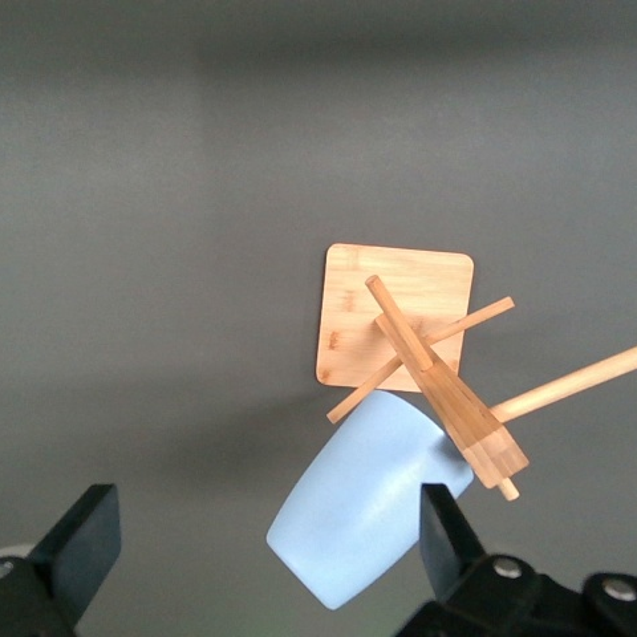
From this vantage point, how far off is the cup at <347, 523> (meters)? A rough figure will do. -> It's roughly 0.27 m from the lens.
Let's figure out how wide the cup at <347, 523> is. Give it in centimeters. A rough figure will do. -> Around 7 cm across.
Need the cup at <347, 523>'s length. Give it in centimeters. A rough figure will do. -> Roughly 11 cm at its longest.
